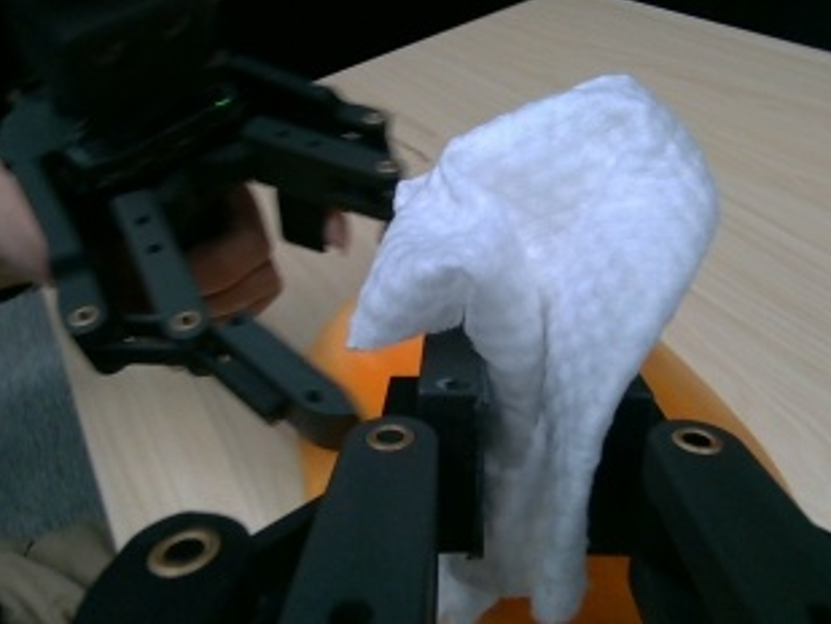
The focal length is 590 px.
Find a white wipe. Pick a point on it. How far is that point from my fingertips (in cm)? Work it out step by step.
Where the fingertips would meet: at (497, 335), depth ≈ 11.2 cm
White wipe: at (555, 299), depth ≈ 8.1 cm
Forward = object depth − fingertip depth = 8.1 − 11.2 = -3.1 cm
Right of the fingertips ≈ 0.6 cm
Down from the fingertips ≈ -0.7 cm
Total distance = √(forward² + right² + down²) = √((-3.1)² + 0.6² + (-0.7)²) = 3.2 cm
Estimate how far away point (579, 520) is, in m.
0.078
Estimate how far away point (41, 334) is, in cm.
127.4
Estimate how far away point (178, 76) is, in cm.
16.1
